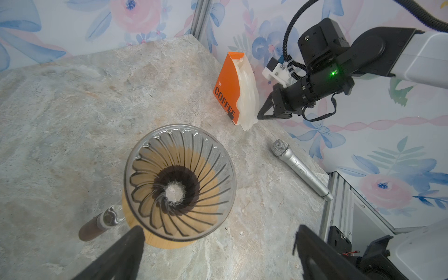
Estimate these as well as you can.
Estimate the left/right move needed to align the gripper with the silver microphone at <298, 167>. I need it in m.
Right 0.235 m.

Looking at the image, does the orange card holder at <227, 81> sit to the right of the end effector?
Yes.

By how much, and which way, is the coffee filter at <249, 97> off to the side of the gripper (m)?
Right 0.080 m.

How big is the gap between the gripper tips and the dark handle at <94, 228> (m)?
0.178 m.

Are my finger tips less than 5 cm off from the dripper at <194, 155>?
No.

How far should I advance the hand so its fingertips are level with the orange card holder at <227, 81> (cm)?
38.4 cm.

